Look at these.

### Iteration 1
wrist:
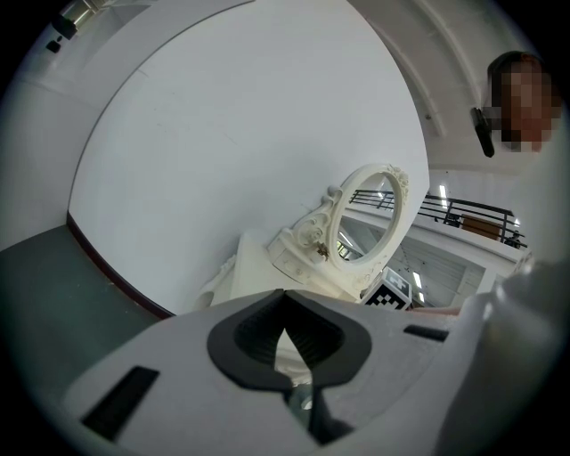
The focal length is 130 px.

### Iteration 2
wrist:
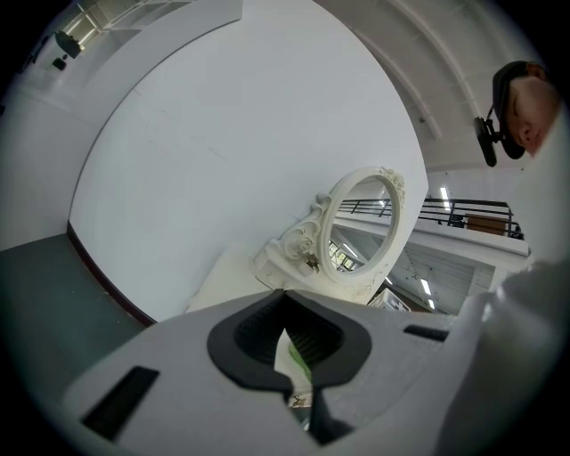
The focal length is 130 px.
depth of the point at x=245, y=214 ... 52 centimetres.
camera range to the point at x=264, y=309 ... 8 centimetres.
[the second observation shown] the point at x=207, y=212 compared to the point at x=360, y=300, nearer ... The point at x=207, y=212.
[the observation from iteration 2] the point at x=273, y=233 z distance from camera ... 56 centimetres.
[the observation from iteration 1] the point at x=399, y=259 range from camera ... 366 centimetres.
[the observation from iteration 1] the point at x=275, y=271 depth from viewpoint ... 43 centimetres.
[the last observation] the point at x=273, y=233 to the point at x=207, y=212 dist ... 28 centimetres.
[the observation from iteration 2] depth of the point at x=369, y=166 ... 58 centimetres.
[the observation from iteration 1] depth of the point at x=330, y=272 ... 68 centimetres.
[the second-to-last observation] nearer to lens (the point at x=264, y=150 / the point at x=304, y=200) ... The point at x=264, y=150.
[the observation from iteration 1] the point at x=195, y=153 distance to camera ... 42 centimetres.
